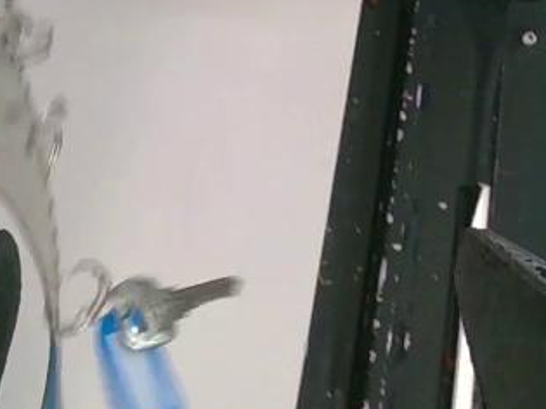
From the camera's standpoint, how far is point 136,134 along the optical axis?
45.1cm

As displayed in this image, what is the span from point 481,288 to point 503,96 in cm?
38.2

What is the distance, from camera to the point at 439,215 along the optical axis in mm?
448

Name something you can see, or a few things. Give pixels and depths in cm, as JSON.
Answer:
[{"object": "black rail", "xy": [408, 170], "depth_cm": 45.5}, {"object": "blue-tagged key", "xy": [137, 370], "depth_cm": 41.2}]

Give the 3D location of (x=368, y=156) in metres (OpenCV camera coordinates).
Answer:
(0.058, -0.030, 0.462)

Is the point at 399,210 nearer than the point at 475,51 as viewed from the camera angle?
Yes

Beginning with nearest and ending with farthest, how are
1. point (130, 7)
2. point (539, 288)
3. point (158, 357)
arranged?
1. point (539, 288)
2. point (158, 357)
3. point (130, 7)

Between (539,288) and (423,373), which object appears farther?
(423,373)

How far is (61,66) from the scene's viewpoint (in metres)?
0.459

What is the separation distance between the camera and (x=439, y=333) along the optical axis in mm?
429

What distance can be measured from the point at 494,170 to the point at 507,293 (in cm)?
36.3

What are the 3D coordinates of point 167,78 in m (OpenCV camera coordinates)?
(-0.067, -0.079, 0.462)

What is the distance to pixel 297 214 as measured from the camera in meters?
0.445

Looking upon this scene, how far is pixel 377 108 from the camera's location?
473mm

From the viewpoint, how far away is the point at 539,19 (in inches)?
19.27

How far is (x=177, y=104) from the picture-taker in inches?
18.03

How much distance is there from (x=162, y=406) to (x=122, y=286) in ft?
0.227

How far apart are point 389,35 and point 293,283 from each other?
0.180 metres
